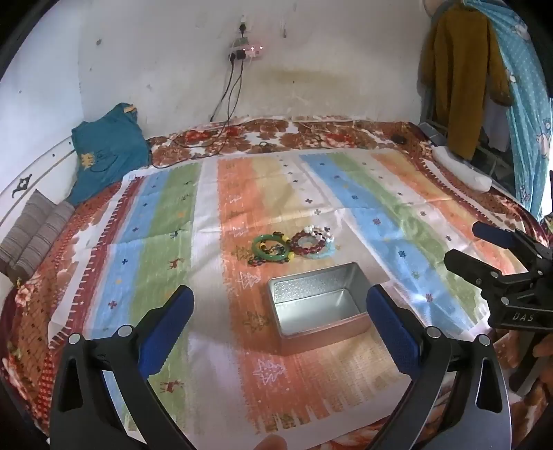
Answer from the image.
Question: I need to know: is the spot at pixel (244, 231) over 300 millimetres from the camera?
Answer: yes

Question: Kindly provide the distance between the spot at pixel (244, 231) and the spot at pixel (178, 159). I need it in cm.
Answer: My estimate is 54.4 centimetres.

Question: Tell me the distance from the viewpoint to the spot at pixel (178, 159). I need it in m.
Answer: I'd estimate 0.768 metres.

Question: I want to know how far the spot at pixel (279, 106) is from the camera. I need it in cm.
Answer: Somewhere near 97.4 centimetres.

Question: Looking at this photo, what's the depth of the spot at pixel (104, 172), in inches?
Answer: Roughly 23.9 inches.

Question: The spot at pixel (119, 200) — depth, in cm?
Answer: Estimated at 55.6 centimetres.

